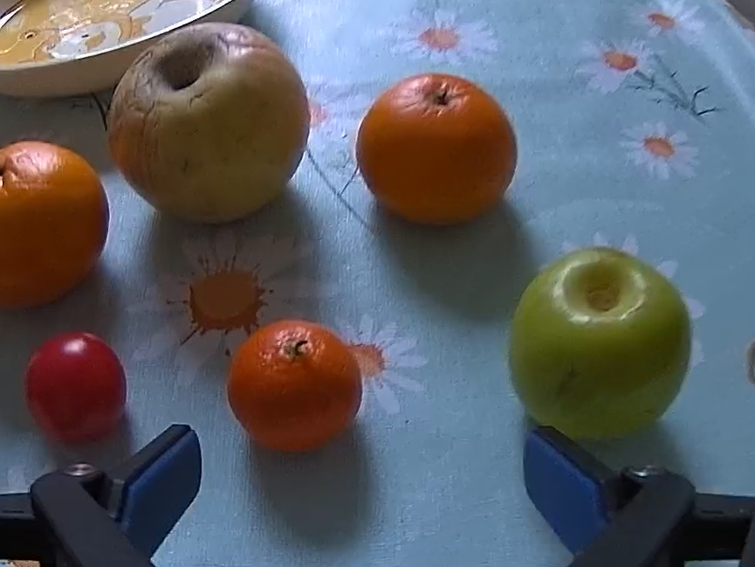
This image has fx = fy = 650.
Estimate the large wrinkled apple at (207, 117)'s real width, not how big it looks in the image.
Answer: 6.7 centimetres
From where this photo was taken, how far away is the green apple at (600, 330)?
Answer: 15.5 centimetres
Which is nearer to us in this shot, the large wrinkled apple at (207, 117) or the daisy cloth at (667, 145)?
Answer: the large wrinkled apple
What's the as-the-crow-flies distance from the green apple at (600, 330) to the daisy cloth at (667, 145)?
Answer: 16.1 centimetres
